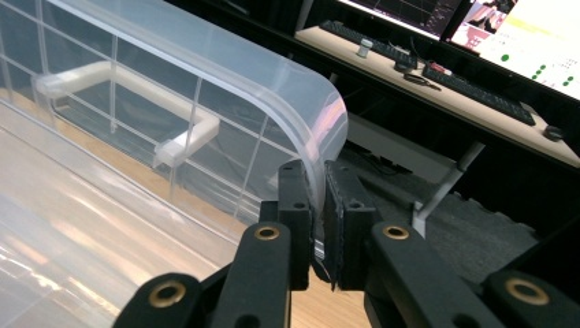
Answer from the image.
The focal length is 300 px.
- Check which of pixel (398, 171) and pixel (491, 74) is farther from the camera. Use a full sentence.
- Comparing pixel (491, 74) and pixel (398, 171), the more distant object is pixel (398, 171).
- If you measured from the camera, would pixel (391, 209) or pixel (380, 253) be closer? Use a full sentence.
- Of pixel (391, 209) and pixel (380, 253), the lower depth value goes to pixel (380, 253).
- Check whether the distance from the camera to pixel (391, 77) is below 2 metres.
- yes
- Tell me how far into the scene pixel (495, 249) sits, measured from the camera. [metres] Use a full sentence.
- The estimated depth of pixel (495, 249) from the camera is 1.68 metres.
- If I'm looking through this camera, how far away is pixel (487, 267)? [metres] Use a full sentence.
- As far as I can tell, pixel (487, 267) is 1.54 metres from the camera.
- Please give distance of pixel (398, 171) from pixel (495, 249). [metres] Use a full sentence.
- The straight-line distance between pixel (398, 171) and pixel (495, 249) is 0.70 metres.
